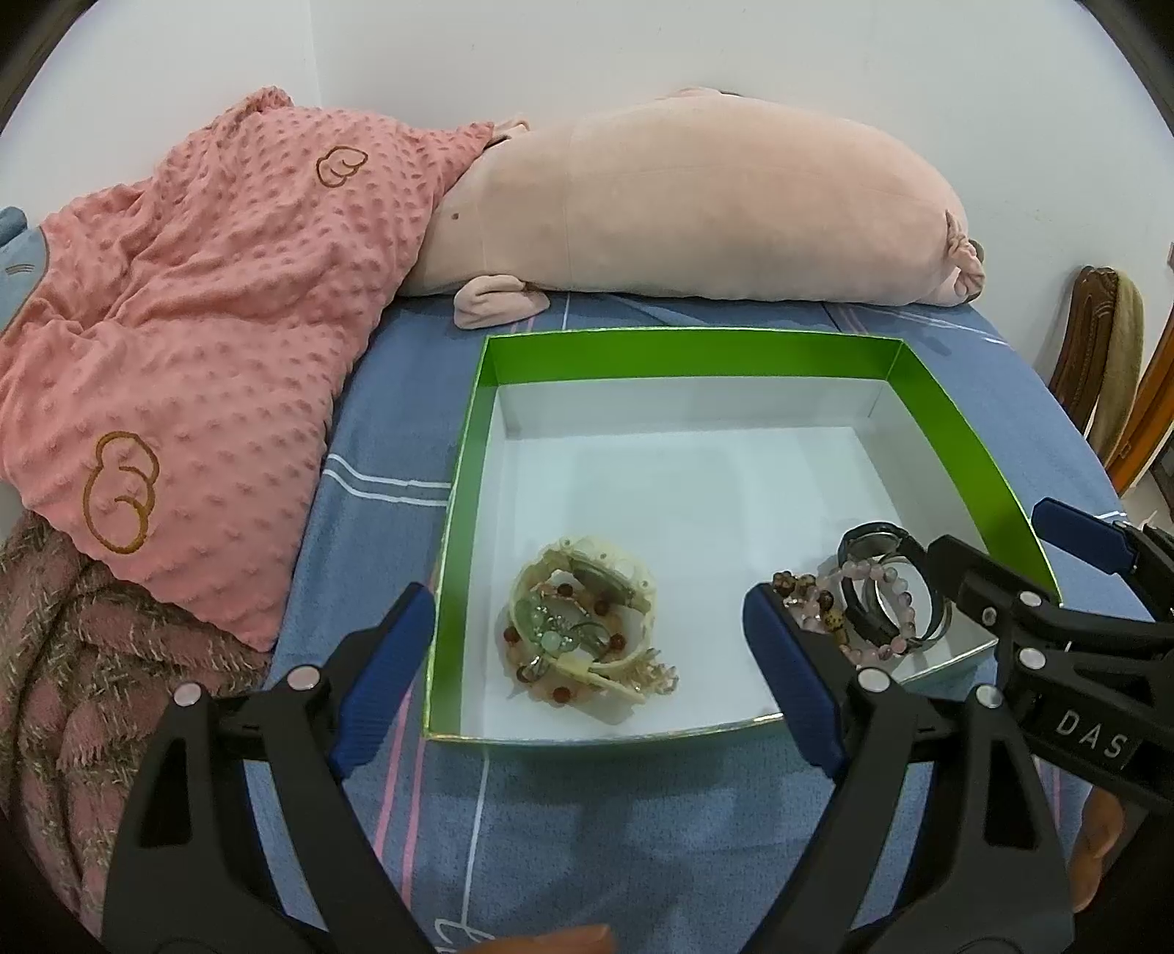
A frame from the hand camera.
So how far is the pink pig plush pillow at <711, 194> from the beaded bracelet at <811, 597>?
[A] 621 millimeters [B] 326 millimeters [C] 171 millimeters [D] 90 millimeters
B

